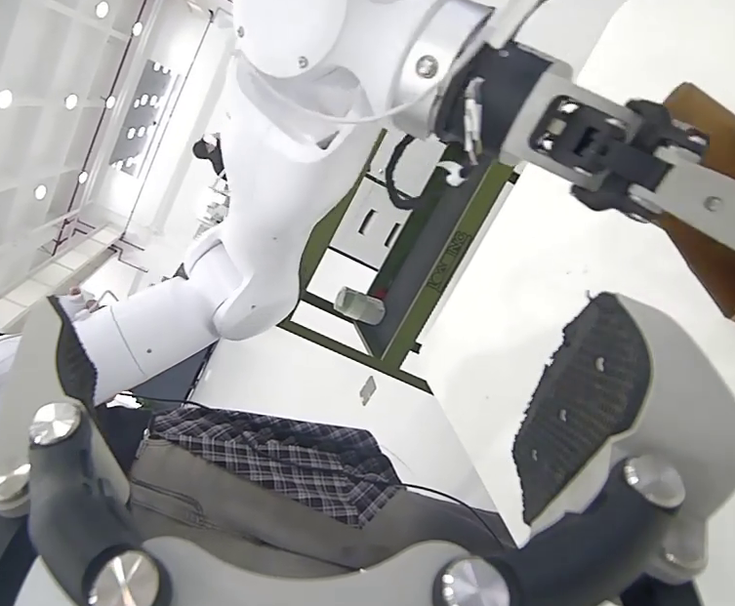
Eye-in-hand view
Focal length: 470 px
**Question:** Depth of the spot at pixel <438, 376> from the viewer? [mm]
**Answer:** 739 millimetres

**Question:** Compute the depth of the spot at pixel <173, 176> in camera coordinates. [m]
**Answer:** 5.77 metres

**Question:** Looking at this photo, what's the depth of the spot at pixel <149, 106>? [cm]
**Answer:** 559 centimetres

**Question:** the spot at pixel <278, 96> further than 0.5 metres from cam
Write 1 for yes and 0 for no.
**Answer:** 0

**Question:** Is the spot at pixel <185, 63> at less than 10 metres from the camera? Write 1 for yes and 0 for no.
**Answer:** 1

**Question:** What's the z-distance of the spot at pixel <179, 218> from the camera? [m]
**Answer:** 5.86 metres

